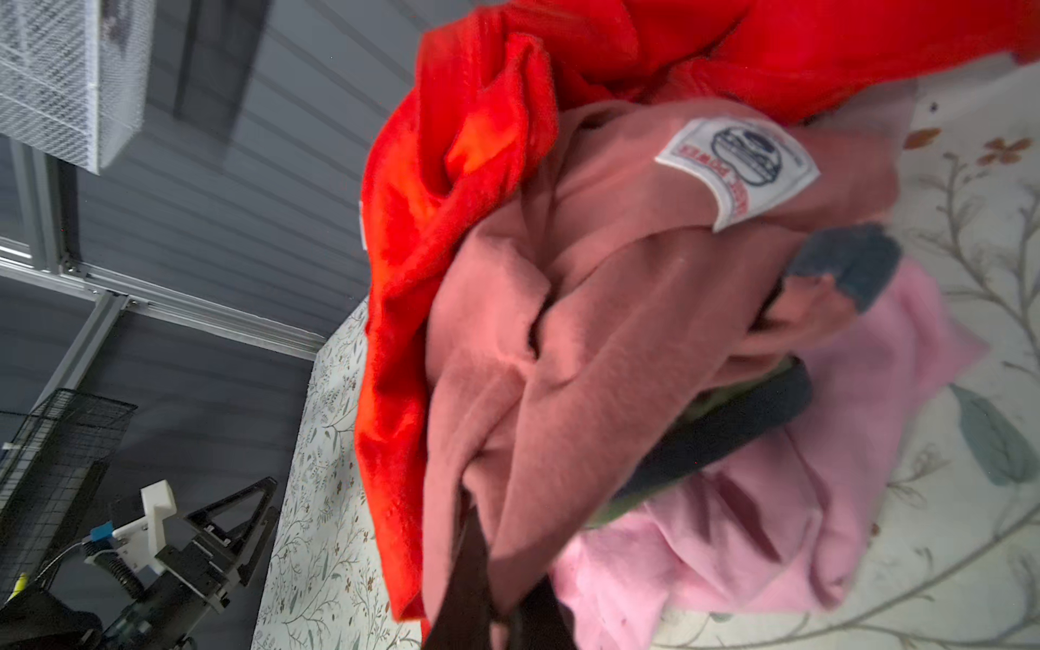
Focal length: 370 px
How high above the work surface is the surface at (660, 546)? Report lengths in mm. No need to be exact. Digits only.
26

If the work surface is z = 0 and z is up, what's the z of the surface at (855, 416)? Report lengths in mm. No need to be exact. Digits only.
20

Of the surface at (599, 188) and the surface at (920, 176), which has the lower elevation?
surface at (920, 176)

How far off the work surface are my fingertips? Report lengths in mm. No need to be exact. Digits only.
138

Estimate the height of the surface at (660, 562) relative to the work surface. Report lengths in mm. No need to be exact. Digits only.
27

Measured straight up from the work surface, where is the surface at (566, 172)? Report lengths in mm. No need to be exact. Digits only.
129

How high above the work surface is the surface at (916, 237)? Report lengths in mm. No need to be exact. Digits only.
0

